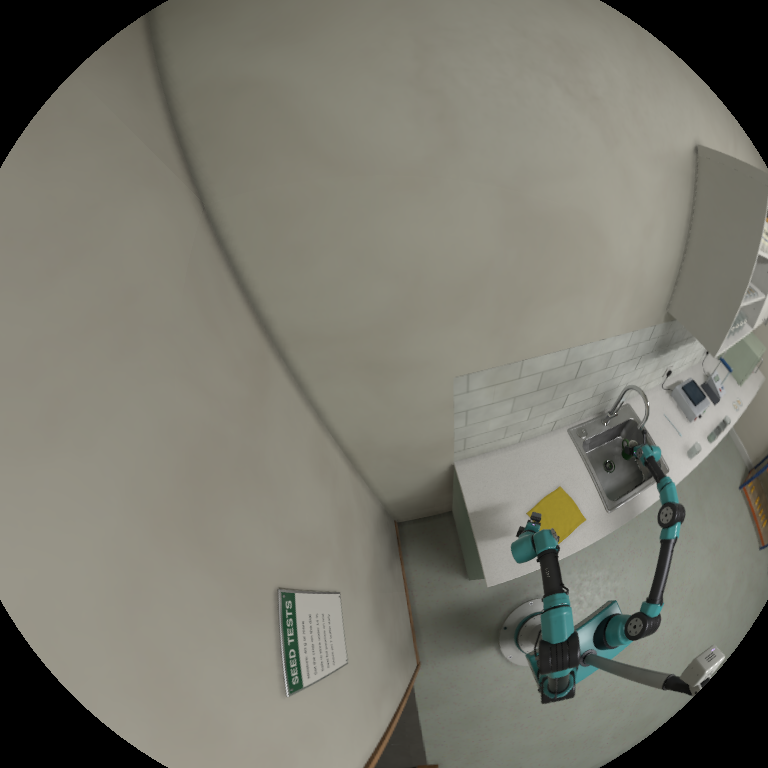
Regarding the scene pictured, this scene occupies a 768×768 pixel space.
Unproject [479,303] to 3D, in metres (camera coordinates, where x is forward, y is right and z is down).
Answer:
(0.622, 0.242, -0.204)

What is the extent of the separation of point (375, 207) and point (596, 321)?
2.639 ft

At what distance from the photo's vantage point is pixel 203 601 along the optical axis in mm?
194

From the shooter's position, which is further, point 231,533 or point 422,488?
point 422,488

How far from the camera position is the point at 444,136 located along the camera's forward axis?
1.104 feet

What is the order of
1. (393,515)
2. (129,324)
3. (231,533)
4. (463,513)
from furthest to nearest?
(393,515) > (463,513) > (231,533) > (129,324)

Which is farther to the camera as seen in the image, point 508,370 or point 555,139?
point 508,370

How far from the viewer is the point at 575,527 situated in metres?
0.83

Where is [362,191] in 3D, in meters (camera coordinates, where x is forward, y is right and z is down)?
(0.411, -0.041, -0.365)

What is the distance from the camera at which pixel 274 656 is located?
9.42 inches

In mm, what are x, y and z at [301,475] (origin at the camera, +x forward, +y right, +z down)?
(610, -204, 227)

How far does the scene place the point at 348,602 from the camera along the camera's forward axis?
0.59 meters

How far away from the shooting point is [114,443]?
166mm

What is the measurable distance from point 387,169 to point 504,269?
1.168 ft

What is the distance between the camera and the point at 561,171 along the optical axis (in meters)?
0.37

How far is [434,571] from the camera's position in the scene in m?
1.57

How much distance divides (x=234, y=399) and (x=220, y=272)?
25.7 cm

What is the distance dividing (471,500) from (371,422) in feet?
1.98

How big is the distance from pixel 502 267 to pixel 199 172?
70.2 centimetres

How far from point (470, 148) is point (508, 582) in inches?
88.09

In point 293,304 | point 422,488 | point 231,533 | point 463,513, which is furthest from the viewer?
point 422,488

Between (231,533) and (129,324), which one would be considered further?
(231,533)

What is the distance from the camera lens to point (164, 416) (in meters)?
0.25
